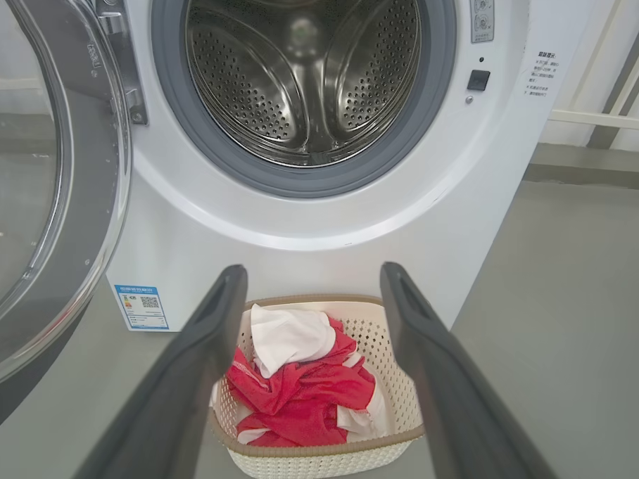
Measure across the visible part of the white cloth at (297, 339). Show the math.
Actual size ≈ 12.5 cm
Endpoints: (252, 341), (335, 338)
Size in pixels = sqrt((335 - 252)^2 + (341 - 338)^2) = 83 px
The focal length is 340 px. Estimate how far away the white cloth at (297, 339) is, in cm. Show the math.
Depth = focal length * actual size / size in pixels = 340 * 12.5 / 83 = 51.2 cm
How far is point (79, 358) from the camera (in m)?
0.558
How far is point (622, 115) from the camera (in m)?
1.419
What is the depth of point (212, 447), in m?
0.476
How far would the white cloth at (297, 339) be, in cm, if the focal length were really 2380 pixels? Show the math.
Depth = focal length * actual size / size in pixels = 2380 * 12.5 / 83 = 358.4 cm
